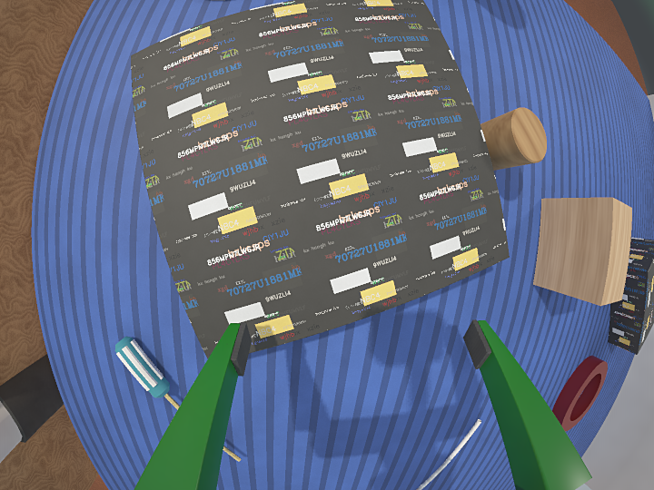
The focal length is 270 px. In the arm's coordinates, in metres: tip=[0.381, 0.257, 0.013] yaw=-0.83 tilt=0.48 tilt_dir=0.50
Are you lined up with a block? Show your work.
Block: at (584, 248)
Where the gripper would land: (353, 316)
Gap right in the image ≈ 0.171 m
Gap up in the image ≈ 0.035 m
Image right, in the arm's axes = (cos(yaw), sin(yaw)) = (cos(-0.83), sin(-0.83)) = (0.675, -0.738)
Image up, in the arm's axes = (-sin(yaw), cos(yaw)) = (0.738, 0.675)
Move = gap right * image right + gap up * image up = 0.171 * (0.675, -0.738) + 0.035 * (0.738, 0.675) = (0.141, -0.103) m
Goal = tip + move = (0.381, 0.257) + (0.141, -0.103) = (0.522, 0.154) m
Distance to move = sqrt(0.141^2 + (-0.103)^2) = 0.175 m
Lined up (within 0.02 m)? 0.175 >= 0.02, so no
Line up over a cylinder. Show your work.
Cylinder: at (515, 139)
Where the gripper would land: (353, 316)
Gap right in the image ≈ 0.090 m
Gap up in the image ≈ 0.095 m
Image right, in the arm's axes = (cos(yaw), sin(yaw)) = (cos(-0.83), sin(-0.83)) = (0.675, -0.738)
Image up, in the arm's axes = (-sin(yaw), cos(yaw)) = (0.738, 0.675)
Move = gap right * image right + gap up * image up = 0.090 * (0.675, -0.738) + 0.095 * (0.738, 0.675) = (0.131, -0.002) m
Goal = tip + move = (0.381, 0.257) + (0.131, -0.002) = (0.512, 0.255) m
Distance to move = sqrt(0.131^2 + (-0.002)^2) = 0.131 m
Lined up before moving (within 0.02 m)? 0.131 >= 0.02, so no
